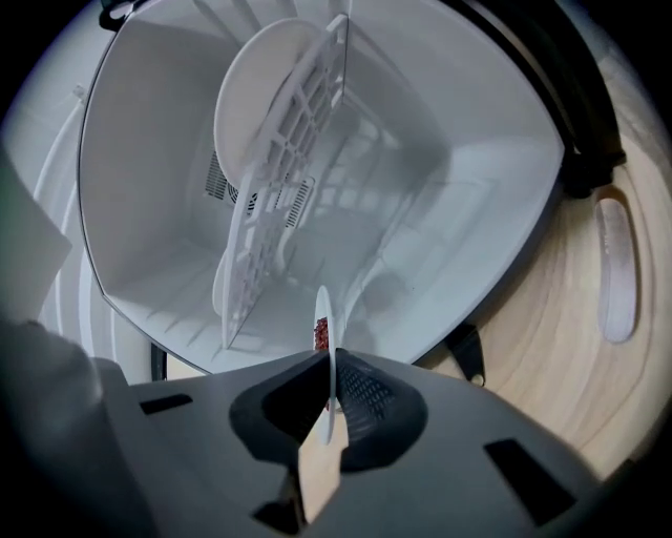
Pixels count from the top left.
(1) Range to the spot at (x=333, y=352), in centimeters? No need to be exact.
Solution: Roughly 10 cm from the viewpoint.
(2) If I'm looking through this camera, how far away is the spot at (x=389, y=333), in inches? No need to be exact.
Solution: Roughly 6 in from the viewpoint.
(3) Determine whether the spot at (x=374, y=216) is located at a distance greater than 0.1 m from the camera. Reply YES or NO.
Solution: YES
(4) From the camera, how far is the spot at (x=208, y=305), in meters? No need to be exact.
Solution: Roughly 0.21 m.
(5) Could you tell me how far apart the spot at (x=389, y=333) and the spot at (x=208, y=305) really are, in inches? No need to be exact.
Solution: 11 in or so.
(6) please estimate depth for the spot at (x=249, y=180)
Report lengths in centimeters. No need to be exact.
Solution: About 9 cm from the camera.
